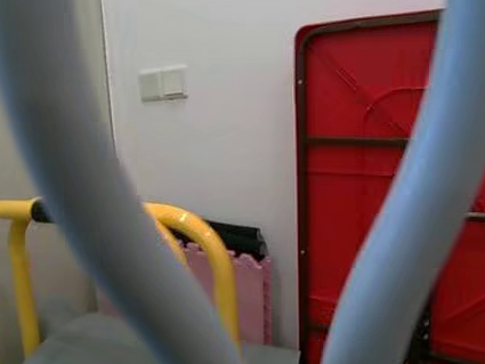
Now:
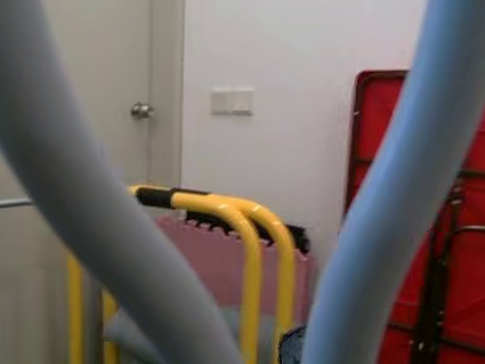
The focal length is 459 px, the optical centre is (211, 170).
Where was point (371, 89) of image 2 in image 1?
[315, 50]
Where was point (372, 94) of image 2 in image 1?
[317, 56]
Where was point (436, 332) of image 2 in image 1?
[423, 348]
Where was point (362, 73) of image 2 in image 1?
[302, 30]
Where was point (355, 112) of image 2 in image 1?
[298, 81]
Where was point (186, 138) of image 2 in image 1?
[117, 132]
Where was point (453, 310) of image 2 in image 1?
[442, 317]
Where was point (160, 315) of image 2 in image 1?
on the gripper
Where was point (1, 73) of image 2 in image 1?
on the gripper
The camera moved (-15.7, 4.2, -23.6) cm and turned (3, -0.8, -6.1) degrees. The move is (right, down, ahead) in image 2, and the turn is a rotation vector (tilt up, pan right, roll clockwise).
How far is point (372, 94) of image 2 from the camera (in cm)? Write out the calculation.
Same point in image 1: (317, 56)
Lens distortion: small
Without the rotation = (317, 56) rotated by (-3, 0.8, 6.1) degrees = (333, 93)
Parallax in x = 333 - 372 = -39 px
Pixels from centre = 333 - 211 = 122 px
Depth = (focal length * move right - pixels from centre * move ahead) / parallax = (459 * (-15.7) - 122 * (-23.6)) / (-39) = (-7206.3 - (-2879.2)) / (-39) = -4327.1 / (-39) = 111.0 cm
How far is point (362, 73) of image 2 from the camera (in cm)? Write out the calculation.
Same point in image 1: (302, 30)
Lens distortion: small
Without the rotation = (302, 30) rotated by (-3, 0.8, 6.1) degrees = (320, 66)
Parallax in x = 320 - 362 = -42 px
Pixels from centre = 320 - 211 = 109 px
Depth = (focal length * move right - pixels from centre * move ahead) / parallax = (459 * (-15.7) - 109 * (-23.6)) / (-42) = (-7206.3 - (-2572.4)) / (-42) = -4633.9 / (-42) = 110.3 cm
